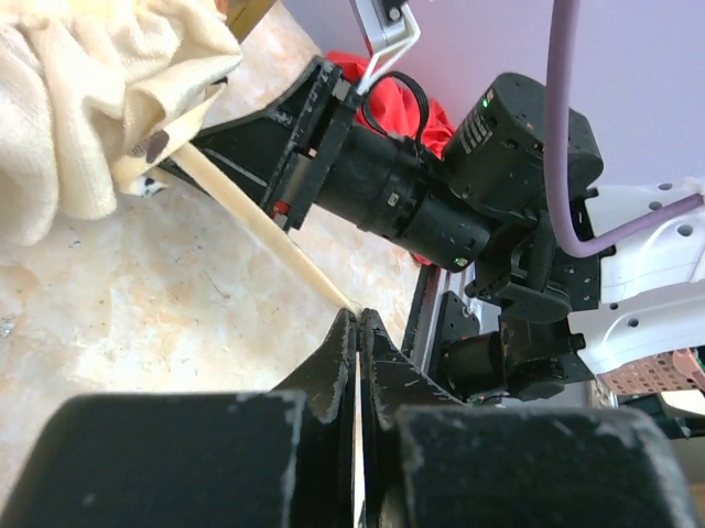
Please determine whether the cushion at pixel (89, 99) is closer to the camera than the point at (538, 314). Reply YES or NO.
YES
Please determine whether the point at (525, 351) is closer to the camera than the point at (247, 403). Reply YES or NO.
NO
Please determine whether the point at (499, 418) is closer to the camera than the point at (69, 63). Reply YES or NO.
YES
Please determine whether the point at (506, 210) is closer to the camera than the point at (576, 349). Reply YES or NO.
YES
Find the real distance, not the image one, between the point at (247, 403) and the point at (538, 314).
around 27.2 centimetres
